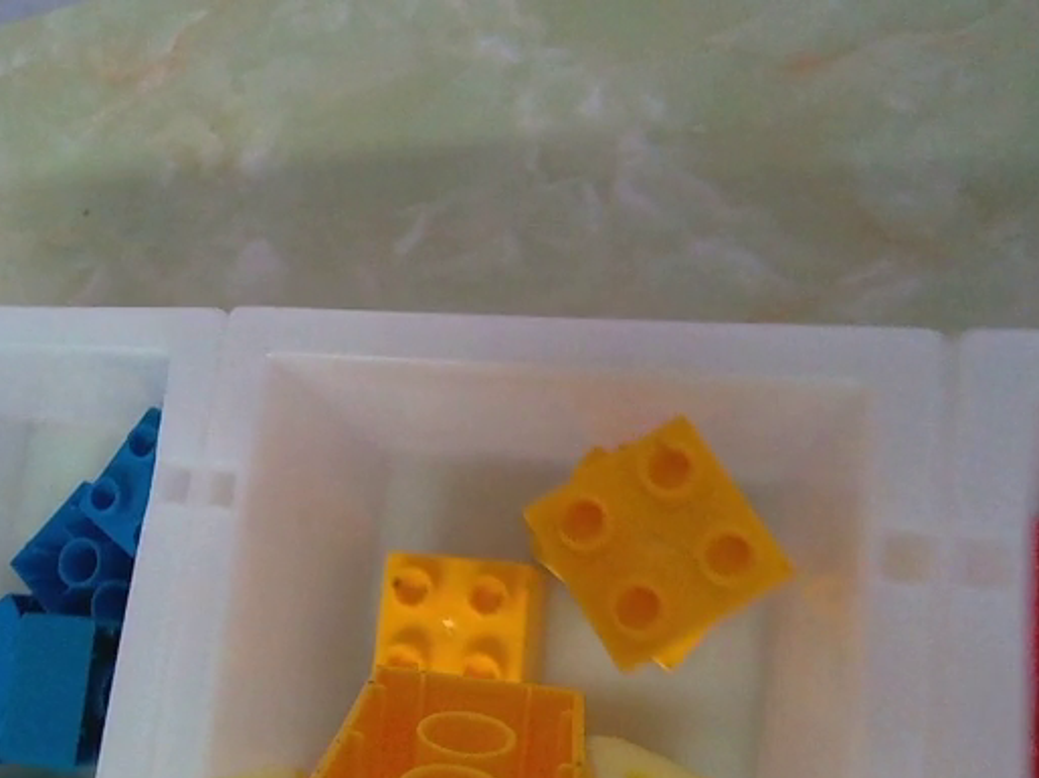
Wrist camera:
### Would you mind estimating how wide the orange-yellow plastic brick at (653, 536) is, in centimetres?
roughly 3.1 centimetres

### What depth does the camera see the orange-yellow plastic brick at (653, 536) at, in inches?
roughly 5.0 inches

